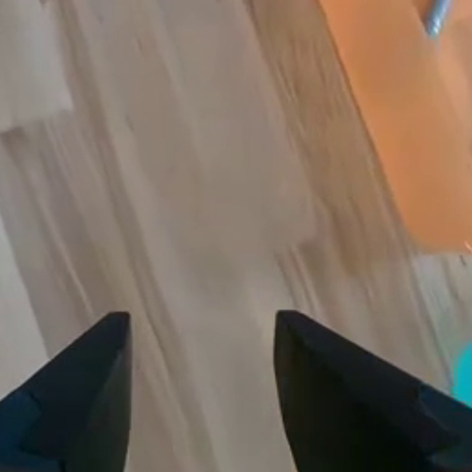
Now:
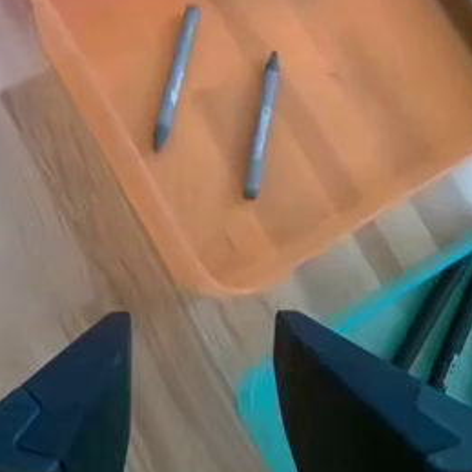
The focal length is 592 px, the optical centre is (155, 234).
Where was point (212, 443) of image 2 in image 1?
hidden
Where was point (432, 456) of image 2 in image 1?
on the gripper
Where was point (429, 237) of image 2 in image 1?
out of view
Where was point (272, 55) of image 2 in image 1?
out of view
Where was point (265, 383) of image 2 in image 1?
out of view
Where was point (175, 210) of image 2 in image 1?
[415, 153]
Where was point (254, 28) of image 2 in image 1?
out of view
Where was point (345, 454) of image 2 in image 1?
on the gripper
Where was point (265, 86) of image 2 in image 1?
out of view
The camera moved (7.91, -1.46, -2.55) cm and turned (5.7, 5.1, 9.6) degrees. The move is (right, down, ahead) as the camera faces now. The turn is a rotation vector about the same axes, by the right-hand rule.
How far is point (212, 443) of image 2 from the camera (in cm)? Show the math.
Same point in image 1: hidden, so can't triangulate
Depth: about 28.8 cm
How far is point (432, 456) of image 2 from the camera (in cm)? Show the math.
Same point in image 1: it moves with the camera, so can't triangulate
Depth: about 5.8 cm
